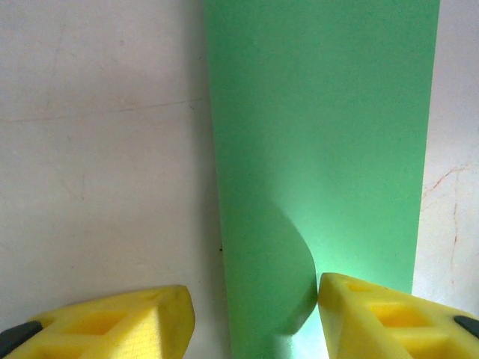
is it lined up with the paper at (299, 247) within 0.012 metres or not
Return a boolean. False
